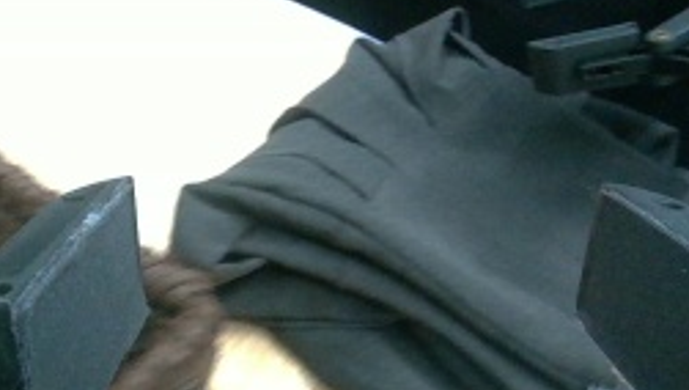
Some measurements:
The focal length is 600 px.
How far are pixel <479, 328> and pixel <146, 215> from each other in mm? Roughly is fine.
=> 170
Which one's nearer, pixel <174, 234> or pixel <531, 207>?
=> pixel <174, 234>
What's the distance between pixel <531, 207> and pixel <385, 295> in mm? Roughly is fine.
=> 117
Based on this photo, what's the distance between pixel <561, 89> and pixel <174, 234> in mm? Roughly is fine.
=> 162
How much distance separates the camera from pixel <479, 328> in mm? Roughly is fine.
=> 222
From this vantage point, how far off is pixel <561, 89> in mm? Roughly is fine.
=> 244
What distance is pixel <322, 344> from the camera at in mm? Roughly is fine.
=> 243
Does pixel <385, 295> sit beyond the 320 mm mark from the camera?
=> No.
